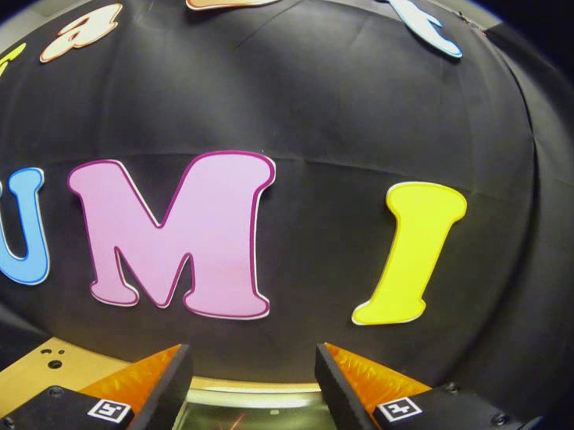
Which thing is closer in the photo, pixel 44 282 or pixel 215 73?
pixel 215 73

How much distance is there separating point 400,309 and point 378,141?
327 millimetres

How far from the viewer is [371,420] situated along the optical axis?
56 mm

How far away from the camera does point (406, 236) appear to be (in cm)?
36.3

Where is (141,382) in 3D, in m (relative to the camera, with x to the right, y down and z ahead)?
(-0.063, 0.084, 0.074)

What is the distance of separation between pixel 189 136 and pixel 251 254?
0.211 metres

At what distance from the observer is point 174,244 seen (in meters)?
0.341

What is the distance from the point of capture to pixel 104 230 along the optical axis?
1.070ft

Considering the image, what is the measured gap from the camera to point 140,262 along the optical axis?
0.345 meters

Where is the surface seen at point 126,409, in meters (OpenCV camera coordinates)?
(-0.052, 0.074, 0.046)

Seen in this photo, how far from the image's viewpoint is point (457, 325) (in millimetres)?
439

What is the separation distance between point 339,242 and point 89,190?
40.3 cm

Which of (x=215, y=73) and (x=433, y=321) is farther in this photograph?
(x=433, y=321)

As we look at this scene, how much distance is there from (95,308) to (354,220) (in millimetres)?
528

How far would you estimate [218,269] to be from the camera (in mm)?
355

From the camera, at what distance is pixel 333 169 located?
0.337 meters

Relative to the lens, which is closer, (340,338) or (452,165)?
(452,165)

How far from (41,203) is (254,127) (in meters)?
0.424

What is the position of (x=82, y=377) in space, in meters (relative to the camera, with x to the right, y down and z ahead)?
(-0.554, 0.497, 0.367)

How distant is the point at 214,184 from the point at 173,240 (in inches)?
4.43

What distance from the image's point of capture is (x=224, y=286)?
0.364 metres
